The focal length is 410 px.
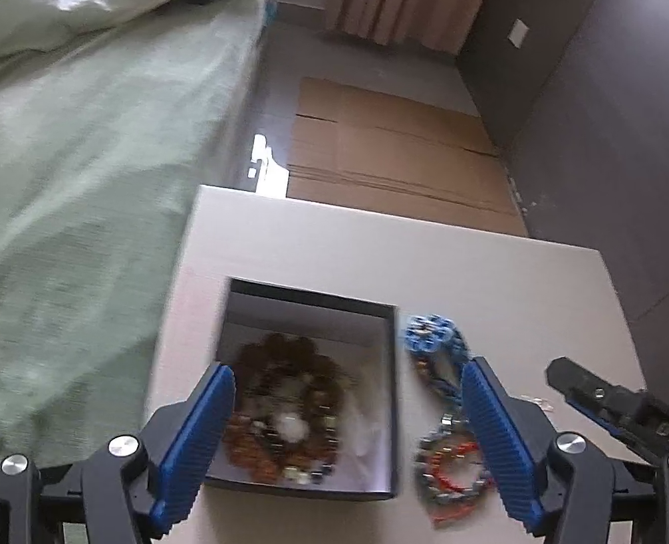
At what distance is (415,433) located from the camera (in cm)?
26.3

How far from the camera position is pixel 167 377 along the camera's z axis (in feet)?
0.808

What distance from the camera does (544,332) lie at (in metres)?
0.334

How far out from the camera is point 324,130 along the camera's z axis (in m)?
1.147

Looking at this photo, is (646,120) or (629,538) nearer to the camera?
(629,538)

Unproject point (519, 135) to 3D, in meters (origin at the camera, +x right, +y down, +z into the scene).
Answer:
(0.586, -0.432, 1.158)

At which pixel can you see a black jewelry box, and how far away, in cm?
(368,336), 26.5 cm

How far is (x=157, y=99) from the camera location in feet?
1.318

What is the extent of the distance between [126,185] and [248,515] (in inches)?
10.97

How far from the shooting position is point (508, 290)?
35.4 cm

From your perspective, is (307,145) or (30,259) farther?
(307,145)

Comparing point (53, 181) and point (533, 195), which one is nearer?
point (53, 181)

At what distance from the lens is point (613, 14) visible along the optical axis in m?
0.694

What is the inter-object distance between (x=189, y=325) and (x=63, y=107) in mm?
318

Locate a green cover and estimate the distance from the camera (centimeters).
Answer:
(16, 200), 28.5 centimeters

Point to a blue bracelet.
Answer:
(436, 339)

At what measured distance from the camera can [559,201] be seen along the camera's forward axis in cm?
95.4

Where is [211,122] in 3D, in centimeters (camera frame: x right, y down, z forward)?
(-13.7, -16.3, 41.7)

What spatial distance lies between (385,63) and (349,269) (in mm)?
1440

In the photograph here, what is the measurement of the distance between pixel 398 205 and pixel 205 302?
816mm
